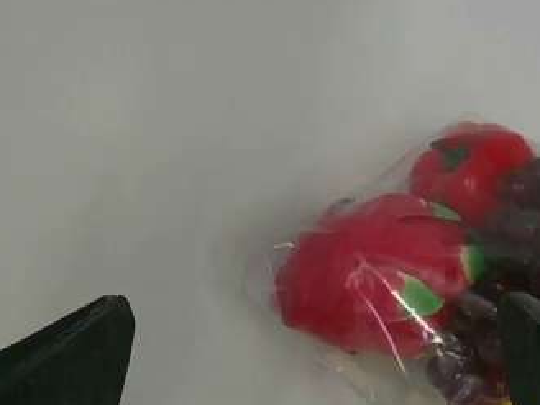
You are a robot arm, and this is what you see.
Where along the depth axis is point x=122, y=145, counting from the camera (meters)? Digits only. 0.439
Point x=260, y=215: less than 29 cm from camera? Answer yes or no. No.
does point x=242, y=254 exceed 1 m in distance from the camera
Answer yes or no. No.
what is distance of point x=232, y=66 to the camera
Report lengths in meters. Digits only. 0.476
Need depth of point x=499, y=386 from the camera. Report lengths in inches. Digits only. 13.0
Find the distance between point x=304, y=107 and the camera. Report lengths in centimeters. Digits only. 47.2
